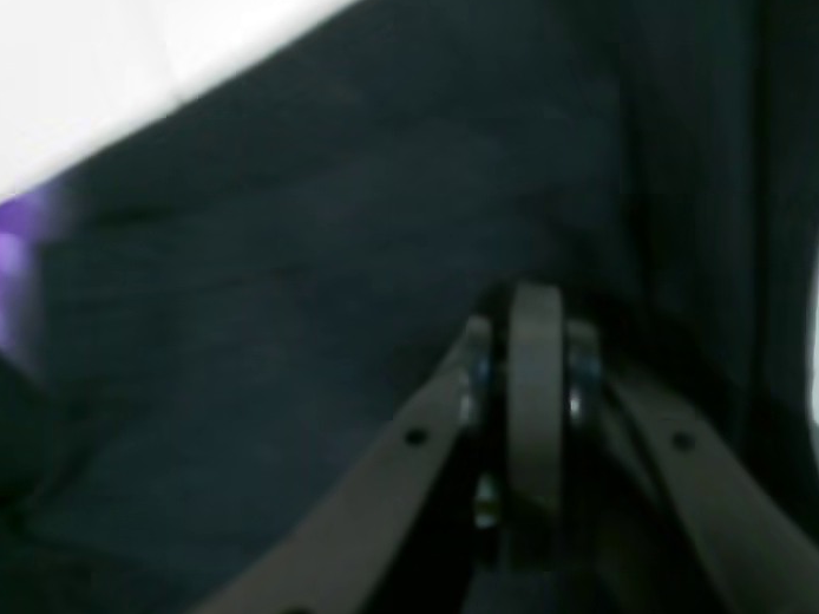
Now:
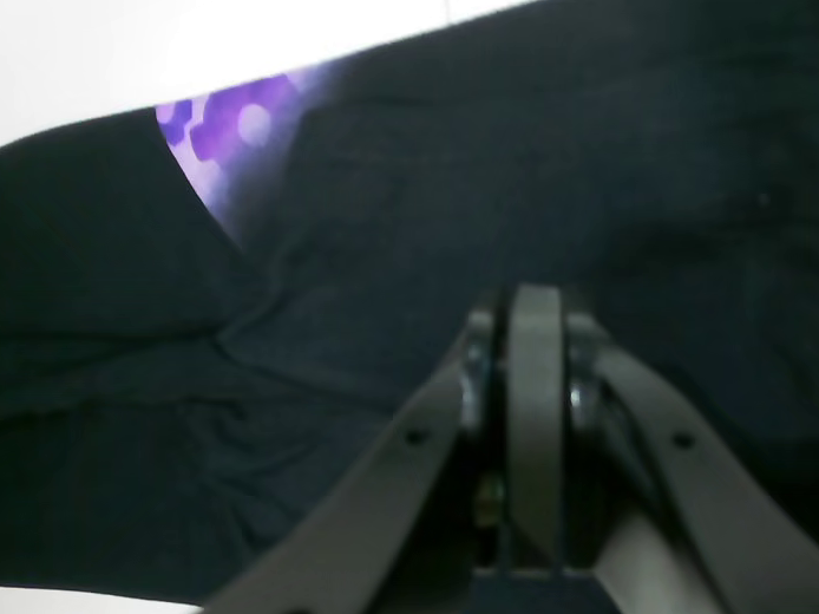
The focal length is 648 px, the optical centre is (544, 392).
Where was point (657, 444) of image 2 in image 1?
on the gripper
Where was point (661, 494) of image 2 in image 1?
on the gripper
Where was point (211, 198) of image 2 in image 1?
out of view
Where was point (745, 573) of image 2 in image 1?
on the gripper
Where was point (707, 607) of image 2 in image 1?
on the gripper
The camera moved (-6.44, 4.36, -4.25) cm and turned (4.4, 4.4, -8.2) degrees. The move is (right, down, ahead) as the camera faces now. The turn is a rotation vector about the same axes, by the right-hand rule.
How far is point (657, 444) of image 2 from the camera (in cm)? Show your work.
Match in image 1: it moves with the camera, so can't triangulate
Estimated depth ≈ 8.3 cm
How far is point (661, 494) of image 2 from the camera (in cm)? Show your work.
Match in image 1: it moves with the camera, so can't triangulate
Estimated depth ≈ 7.7 cm
